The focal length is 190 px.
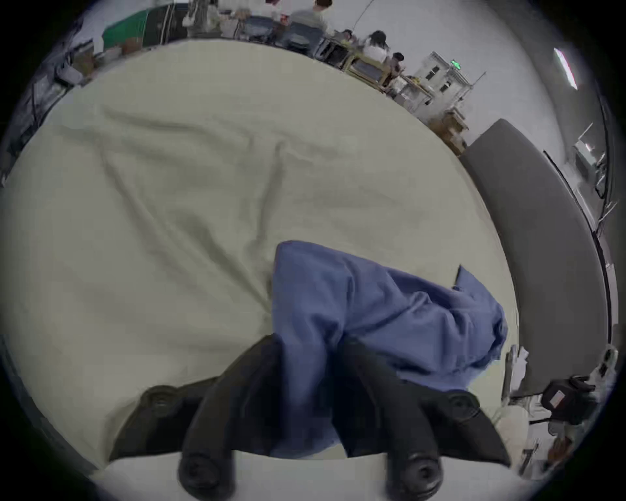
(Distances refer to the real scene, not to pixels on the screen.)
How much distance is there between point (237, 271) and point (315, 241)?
0.221 ft

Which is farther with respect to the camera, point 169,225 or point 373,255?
point 373,255

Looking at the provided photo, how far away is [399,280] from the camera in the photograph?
150 mm

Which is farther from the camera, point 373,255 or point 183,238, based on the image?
point 373,255

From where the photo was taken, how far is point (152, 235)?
10.0 centimetres

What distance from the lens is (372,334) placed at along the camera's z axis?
0.117 metres

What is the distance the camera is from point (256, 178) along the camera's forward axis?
154mm

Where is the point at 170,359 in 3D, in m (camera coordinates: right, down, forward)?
(-0.088, 0.067, 0.079)

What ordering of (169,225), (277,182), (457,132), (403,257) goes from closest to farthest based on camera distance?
(169,225) < (277,182) < (403,257) < (457,132)

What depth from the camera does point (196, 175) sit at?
5.16 inches

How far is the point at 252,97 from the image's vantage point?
0.217 meters

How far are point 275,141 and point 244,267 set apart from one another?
0.151 meters

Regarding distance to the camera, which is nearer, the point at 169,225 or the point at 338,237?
the point at 169,225

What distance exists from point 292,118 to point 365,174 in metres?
0.134

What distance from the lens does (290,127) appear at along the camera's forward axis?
8.30 inches

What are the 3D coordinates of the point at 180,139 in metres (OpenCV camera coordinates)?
(-0.138, -0.117, 0.137)

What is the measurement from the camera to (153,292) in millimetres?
89

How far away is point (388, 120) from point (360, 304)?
1.804 ft

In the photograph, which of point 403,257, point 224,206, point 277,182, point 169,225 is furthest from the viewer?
point 403,257

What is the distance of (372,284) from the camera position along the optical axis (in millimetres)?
130

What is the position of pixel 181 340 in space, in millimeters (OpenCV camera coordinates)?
(-81, 55, 87)

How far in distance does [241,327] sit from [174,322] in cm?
4.4

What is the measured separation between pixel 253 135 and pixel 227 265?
0.505ft
